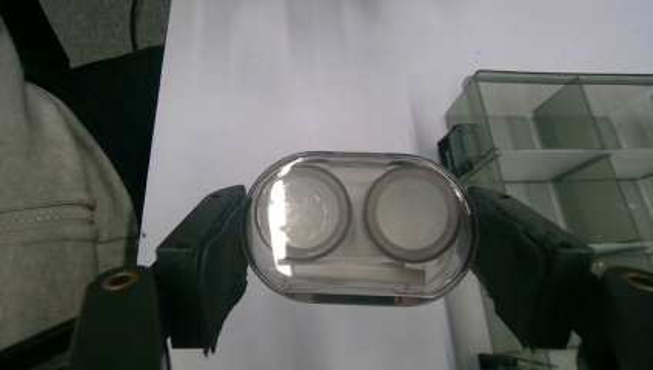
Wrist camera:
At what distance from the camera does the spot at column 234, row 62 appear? The distance between the lens and the spot at column 234, row 62 is 21.4 cm.
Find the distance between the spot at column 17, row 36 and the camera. The depth of the spot at column 17, row 36 is 31.9 cm.
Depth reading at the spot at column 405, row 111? The camera is separated from the spot at column 405, row 111 by 21.7 cm.
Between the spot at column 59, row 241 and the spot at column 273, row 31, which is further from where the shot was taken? Of the spot at column 273, row 31 and the spot at column 59, row 241, the one sitting further away is the spot at column 273, row 31.
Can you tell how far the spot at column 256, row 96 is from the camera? The estimated depth of the spot at column 256, row 96 from the camera is 20.7 cm.
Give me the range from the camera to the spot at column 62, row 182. Measured from the camera, the spot at column 62, row 182 is 19.3 cm away.
